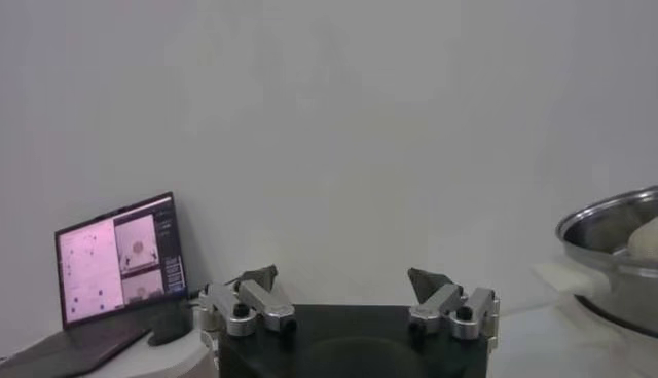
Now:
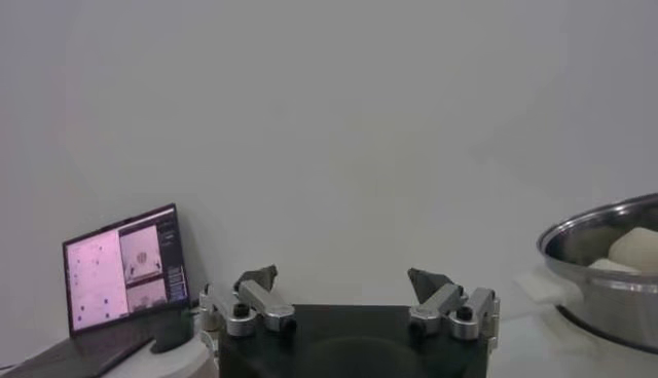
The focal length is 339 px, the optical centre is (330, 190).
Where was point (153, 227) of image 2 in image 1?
[150, 216]
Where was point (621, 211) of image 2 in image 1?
[645, 198]
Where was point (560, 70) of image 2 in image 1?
[575, 54]
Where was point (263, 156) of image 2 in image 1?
[264, 143]
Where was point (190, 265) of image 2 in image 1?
[188, 256]
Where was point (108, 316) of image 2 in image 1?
[103, 308]
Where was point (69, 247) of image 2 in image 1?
[61, 237]
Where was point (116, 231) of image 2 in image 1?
[111, 220]
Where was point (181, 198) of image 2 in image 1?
[179, 187]
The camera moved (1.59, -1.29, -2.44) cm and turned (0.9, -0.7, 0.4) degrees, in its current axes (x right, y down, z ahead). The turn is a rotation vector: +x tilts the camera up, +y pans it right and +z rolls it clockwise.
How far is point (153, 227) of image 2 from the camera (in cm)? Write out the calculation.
In image 1: (150, 216)
Lens distortion: small
Without the rotation = (150, 216) rotated by (-0.9, 0.7, -0.4) degrees = (155, 222)
Shift in y = 222 - 227 = -5 px, too small to triangulate
Estimated depth ≈ 80.3 cm
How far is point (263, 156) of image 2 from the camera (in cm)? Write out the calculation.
In image 1: (264, 143)
Lens distortion: small
Without the rotation = (264, 143) rotated by (-0.9, 0.7, -0.4) degrees = (268, 149)
Shift in y = 149 - 156 = -7 px, too small to triangulate
Estimated depth ≈ 76.3 cm
